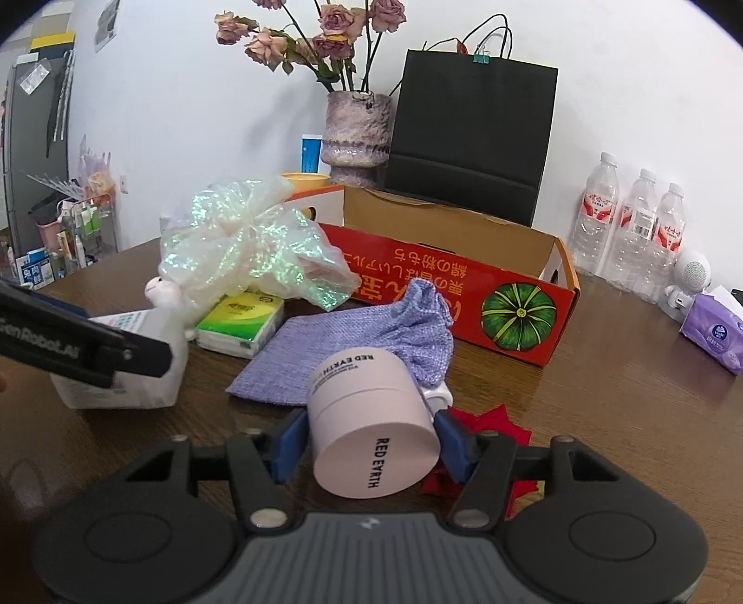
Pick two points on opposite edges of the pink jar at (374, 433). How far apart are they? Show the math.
Real size ≈ 6.3 cm
Edge pixels: (366, 347), (380, 496)
Size in the image = √((380 - 366)² + (496 - 347)²) = 150 px
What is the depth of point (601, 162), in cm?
43.8
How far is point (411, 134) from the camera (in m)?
0.49
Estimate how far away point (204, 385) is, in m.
0.20
